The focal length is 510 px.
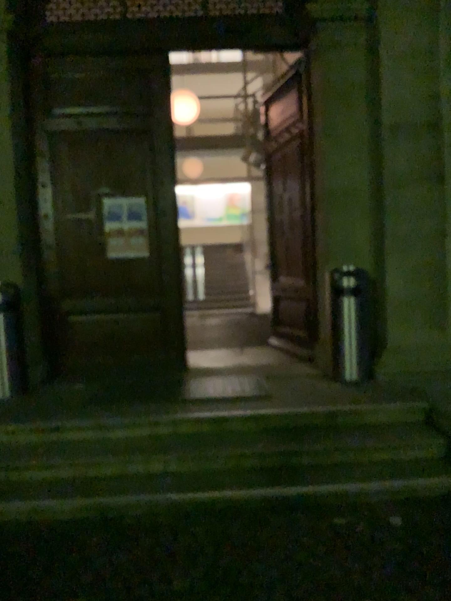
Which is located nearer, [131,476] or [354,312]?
[131,476]

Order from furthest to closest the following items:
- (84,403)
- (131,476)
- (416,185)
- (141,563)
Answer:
(416,185) → (84,403) → (131,476) → (141,563)

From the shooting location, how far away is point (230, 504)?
317 cm

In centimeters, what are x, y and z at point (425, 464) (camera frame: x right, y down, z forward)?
(136, 116, 347)

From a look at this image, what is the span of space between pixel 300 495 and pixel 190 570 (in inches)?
36.0

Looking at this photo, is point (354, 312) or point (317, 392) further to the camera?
point (354, 312)

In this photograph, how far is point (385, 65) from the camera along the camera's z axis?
4582mm

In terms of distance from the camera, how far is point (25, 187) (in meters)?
5.00

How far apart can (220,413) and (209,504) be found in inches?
35.8

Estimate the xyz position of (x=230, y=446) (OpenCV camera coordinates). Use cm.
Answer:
(4, 109, 365)

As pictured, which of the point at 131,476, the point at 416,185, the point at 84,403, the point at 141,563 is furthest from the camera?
the point at 416,185

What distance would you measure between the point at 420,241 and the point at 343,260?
0.73m

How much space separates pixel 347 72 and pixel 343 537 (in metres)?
4.06

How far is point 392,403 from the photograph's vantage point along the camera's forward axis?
4047 mm

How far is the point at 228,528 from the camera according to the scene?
2.95 metres

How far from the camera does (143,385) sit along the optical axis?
462 cm

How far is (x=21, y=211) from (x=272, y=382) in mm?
2890

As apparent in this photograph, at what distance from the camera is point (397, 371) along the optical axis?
4715 millimetres

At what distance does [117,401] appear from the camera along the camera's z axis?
426cm

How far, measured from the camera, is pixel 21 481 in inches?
134

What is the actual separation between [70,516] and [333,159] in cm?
379

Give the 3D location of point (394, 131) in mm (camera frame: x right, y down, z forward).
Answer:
(1535, -1466, 4605)
